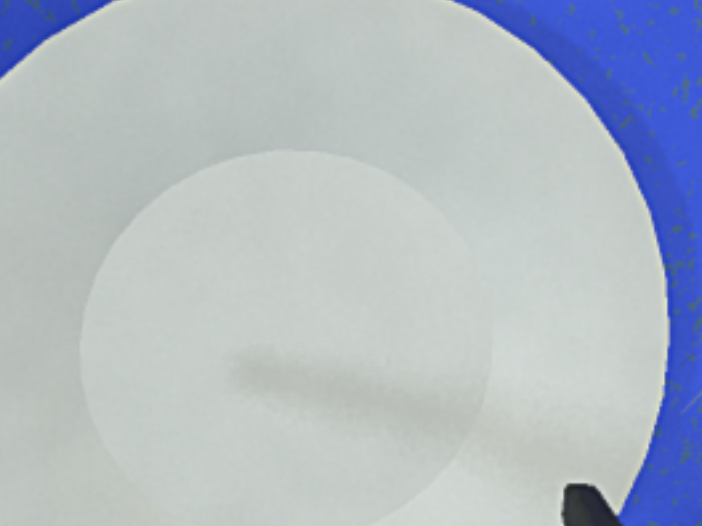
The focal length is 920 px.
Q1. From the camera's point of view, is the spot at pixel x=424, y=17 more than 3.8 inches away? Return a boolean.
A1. true

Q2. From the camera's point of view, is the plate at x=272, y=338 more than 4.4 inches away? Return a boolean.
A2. true

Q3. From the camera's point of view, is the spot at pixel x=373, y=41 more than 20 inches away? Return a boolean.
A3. false

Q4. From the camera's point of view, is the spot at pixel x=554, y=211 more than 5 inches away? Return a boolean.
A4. true

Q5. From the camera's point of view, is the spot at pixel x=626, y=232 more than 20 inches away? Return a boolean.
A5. false

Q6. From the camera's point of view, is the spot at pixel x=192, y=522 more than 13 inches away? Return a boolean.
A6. false

